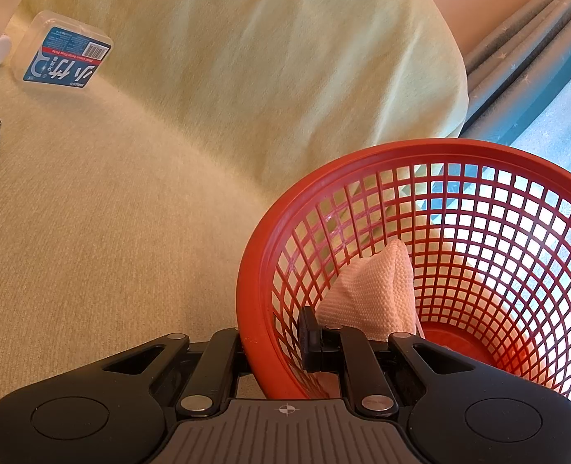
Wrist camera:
**Question:** How far back from the lens is pixel (x=196, y=15), in centimeters?
**Answer:** 27.7 centimetres

**Question:** How far back from the lens is pixel (x=405, y=123), in centimeters?
**Answer:** 36.6 centimetres

**Question:** How far back from the lens is pixel (x=404, y=93), in centimeters?
**Answer:** 34.3 centimetres

**Question:** How far back from the lens is pixel (x=409, y=118), in centimeters?
**Answer:** 36.1 centimetres

**Question:** How far back from the lens is pixel (x=273, y=37), in centimeters?
**Answer:** 30.6 centimetres

**Question:** How far back from the lens is pixel (x=230, y=129), in centimeters?
**Answer:** 36.5 centimetres

**Question:** Tell me the distance between pixel (x=404, y=93) and pixel (x=196, y=15). (Unit: centimeters)
**Answer:** 31.7 centimetres

**Question:** depth of pixel (x=452, y=359)
(Unit: centimeters)
**Answer:** 6.2 centimetres

